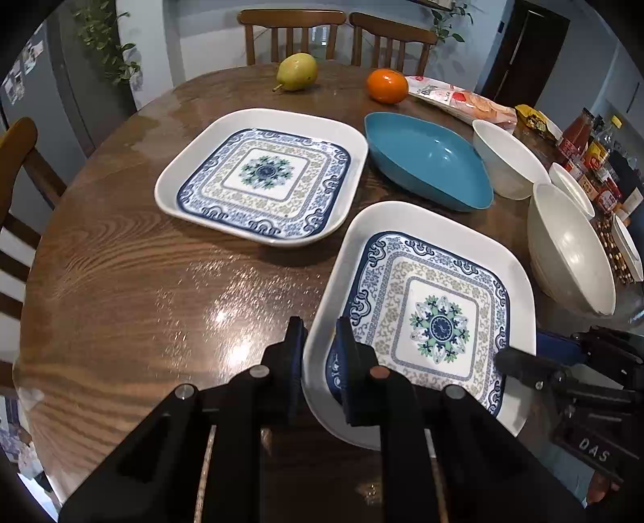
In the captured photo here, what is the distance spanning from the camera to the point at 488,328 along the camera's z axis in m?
0.14

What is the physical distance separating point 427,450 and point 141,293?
16.8 cm

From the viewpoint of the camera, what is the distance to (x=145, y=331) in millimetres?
116

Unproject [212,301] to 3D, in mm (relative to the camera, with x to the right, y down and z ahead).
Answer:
(-65, 22, 133)

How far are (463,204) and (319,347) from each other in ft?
0.48

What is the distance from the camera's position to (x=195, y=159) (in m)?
0.18

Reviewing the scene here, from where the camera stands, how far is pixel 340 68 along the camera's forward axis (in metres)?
0.38

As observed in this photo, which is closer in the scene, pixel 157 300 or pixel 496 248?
pixel 157 300

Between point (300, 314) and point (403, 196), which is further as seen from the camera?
point (403, 196)

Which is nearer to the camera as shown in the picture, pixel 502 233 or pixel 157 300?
pixel 157 300

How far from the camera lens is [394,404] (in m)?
0.06

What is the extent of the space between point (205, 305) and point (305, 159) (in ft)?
0.46

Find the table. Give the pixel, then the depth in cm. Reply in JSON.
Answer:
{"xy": [141, 282], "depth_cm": 13.1}

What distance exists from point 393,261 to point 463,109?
1.048 feet

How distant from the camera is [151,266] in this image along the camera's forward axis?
0.452ft

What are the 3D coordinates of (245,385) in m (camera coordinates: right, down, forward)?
(-0.025, 0.040, 0.070)

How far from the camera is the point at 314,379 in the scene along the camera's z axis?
0.366 ft

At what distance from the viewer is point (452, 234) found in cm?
15.8
